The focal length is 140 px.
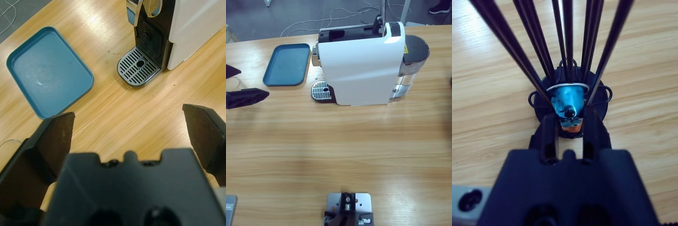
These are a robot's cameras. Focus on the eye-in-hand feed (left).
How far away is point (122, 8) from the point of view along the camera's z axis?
0.40 metres

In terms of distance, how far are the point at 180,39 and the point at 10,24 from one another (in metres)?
2.01

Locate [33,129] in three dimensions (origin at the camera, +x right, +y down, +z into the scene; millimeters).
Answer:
(-197, 41, 370)

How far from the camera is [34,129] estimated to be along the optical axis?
1.213ft

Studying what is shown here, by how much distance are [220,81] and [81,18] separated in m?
0.40

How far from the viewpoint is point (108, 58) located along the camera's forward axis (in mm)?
372

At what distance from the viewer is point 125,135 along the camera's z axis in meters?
0.32

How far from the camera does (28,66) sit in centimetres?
41.8

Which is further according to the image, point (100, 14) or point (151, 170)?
point (100, 14)

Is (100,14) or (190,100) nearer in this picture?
(190,100)

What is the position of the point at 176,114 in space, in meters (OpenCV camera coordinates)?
(0.142, 0.003, 0.299)

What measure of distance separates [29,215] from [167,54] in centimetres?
29.7

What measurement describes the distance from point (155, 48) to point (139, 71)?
0.06m

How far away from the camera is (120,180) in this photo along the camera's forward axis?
1.87 inches

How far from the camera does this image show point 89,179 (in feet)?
0.16

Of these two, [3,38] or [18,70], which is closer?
[18,70]

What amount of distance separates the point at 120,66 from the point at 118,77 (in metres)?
0.03

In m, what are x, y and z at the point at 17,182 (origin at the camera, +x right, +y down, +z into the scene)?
(-0.044, 0.032, 0.068)

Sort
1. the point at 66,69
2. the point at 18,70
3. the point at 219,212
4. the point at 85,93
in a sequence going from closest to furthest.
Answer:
the point at 219,212 < the point at 85,93 < the point at 66,69 < the point at 18,70

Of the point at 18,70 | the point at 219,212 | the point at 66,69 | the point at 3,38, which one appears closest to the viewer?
the point at 219,212

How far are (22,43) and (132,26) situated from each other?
1.044 ft

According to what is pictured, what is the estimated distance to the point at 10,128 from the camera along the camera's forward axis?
38.5 centimetres

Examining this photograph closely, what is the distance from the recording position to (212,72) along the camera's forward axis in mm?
303
